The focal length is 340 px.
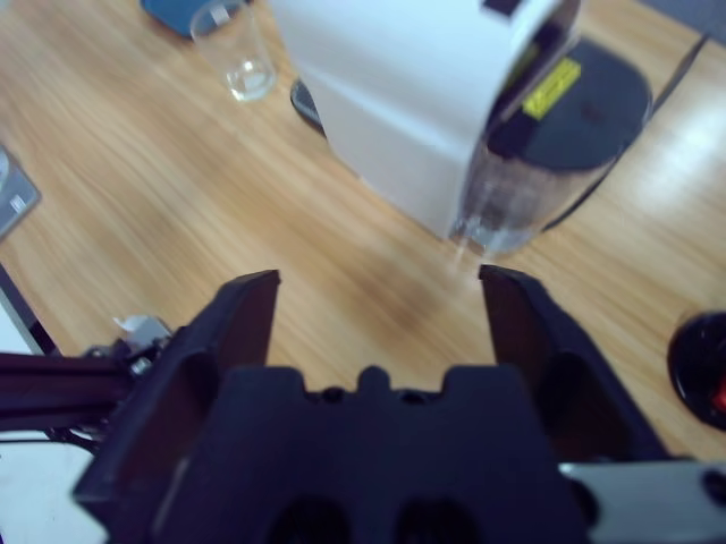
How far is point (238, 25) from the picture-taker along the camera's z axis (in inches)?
17.32

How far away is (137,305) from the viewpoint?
1.235ft

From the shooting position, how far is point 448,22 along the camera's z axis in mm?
172

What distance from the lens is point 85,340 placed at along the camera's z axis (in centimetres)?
37.2

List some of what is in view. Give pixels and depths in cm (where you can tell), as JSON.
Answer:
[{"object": "white machine", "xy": [420, 91], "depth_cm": 20.7}, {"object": "yellow label", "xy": [554, 86], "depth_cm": 20.2}, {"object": "clear water tank", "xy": [534, 171]}]

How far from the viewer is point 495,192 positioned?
0.24 meters

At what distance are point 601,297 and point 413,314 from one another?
7.21 inches

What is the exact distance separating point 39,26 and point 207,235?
21.61 inches

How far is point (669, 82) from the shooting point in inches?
14.85

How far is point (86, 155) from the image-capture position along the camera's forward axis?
439 mm

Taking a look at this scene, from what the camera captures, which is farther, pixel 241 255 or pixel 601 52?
pixel 241 255

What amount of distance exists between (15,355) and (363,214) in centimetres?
30.9

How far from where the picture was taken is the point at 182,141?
42.9cm

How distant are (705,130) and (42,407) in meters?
0.67

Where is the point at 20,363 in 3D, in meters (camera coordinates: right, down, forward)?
(-0.241, 0.052, 0.223)

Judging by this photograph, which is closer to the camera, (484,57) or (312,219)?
(484,57)

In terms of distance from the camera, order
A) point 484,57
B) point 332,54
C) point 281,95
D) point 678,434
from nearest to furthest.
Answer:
point 484,57 < point 332,54 < point 678,434 < point 281,95

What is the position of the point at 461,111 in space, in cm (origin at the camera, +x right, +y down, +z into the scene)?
(5.2, -10.3, 19.7)
